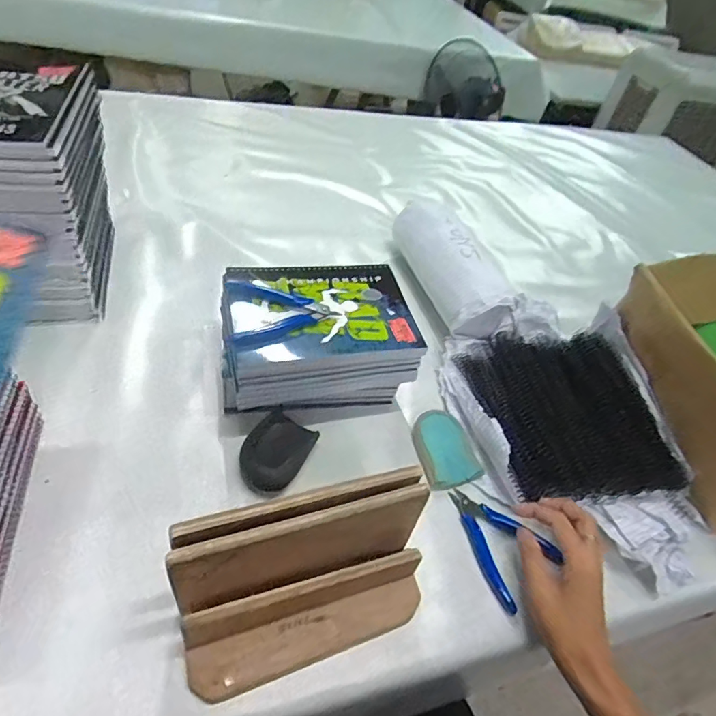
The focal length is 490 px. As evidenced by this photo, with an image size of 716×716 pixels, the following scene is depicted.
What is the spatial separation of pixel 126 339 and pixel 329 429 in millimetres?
272

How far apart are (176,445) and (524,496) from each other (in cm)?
37.3

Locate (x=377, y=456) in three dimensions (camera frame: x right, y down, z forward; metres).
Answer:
(0.022, 0.109, 0.540)

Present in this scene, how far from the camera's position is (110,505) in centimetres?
44.9

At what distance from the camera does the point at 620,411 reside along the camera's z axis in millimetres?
585

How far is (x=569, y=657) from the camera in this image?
1.267ft

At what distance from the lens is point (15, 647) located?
36.7cm

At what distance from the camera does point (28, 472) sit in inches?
17.72

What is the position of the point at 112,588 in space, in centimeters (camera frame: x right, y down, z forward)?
(-20.4, 19.1, 40.3)

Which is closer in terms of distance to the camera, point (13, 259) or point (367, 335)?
point (13, 259)

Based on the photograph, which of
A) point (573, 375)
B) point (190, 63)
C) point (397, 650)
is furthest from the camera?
point (190, 63)

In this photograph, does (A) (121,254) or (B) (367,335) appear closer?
(B) (367,335)

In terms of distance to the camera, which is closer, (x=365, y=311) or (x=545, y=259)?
(x=365, y=311)

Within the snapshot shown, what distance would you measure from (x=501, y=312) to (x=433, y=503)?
281mm

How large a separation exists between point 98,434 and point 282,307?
228mm

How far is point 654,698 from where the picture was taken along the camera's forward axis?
3.580 ft

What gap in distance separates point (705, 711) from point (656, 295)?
3.465 ft

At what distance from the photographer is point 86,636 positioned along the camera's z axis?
0.380 metres

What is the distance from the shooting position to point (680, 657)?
3.631 feet

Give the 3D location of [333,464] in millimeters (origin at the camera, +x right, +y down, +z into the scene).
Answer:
(-27, 115, 526)

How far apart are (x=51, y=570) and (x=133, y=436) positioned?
5.49 inches

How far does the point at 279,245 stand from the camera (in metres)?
0.787

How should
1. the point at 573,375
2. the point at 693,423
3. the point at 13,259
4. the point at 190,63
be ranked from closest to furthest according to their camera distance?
the point at 13,259
the point at 693,423
the point at 573,375
the point at 190,63
